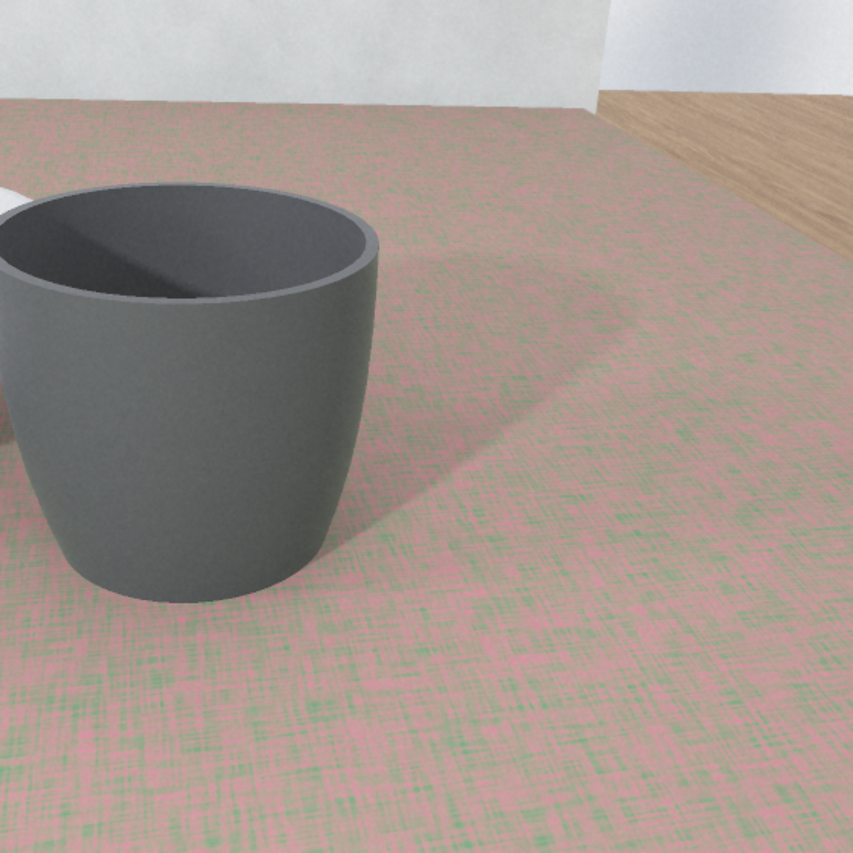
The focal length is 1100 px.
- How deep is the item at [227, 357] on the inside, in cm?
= 9
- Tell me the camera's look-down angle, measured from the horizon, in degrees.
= 27
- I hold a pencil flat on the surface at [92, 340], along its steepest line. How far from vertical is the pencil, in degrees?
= 0
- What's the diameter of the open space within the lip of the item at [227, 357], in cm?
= 9
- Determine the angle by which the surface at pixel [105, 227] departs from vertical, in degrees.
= 1
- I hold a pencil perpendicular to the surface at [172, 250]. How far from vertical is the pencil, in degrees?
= 88
